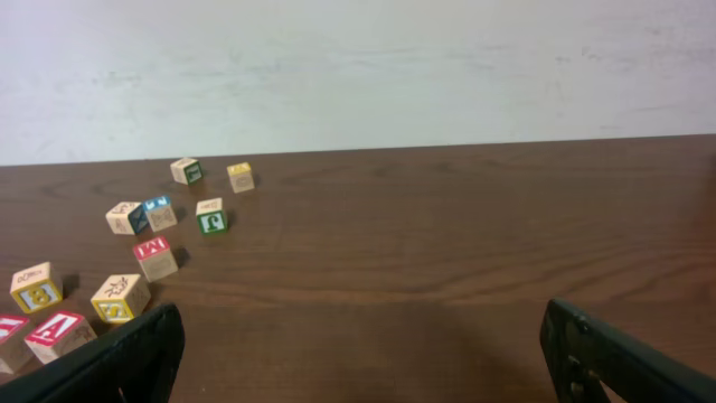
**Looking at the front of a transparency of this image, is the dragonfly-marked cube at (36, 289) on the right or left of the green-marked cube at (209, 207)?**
left

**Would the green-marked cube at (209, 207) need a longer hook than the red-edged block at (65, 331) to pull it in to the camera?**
yes

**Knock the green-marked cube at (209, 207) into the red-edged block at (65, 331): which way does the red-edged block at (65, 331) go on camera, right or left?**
left

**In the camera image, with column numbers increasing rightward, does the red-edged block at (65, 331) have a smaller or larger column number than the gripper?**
smaller

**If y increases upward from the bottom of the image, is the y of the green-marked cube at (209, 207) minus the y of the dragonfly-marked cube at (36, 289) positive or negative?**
positive

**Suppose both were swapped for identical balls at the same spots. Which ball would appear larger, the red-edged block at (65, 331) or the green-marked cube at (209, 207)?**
the red-edged block

